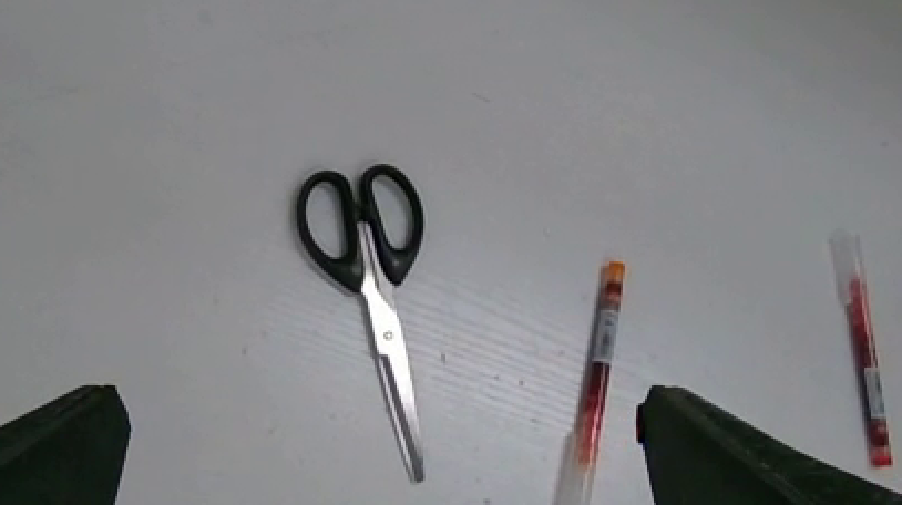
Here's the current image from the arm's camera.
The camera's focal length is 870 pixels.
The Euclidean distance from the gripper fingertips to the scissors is 279 mm.
